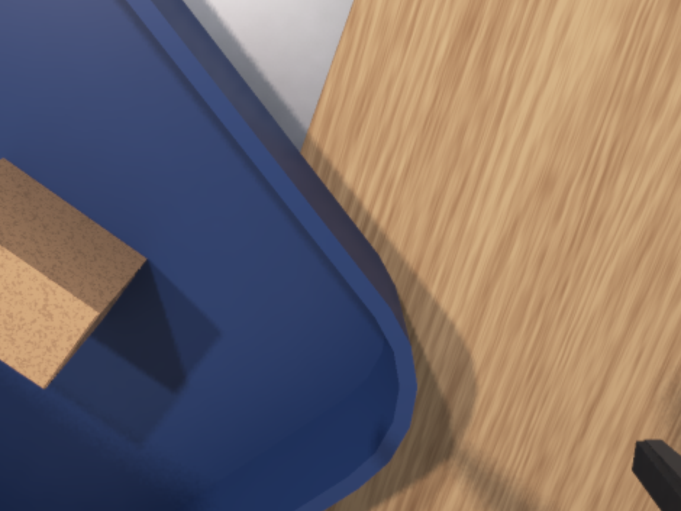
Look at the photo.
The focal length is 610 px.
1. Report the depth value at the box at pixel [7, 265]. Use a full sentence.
The camera is separated from the box by 0.205 m.
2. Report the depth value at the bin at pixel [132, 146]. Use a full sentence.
The camera is separated from the bin by 0.252 m.
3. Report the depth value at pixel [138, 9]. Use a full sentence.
The camera is separated from pixel [138, 9] by 0.192 m.
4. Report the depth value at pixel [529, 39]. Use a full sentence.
The camera is separated from pixel [529, 39] by 0.241 m.
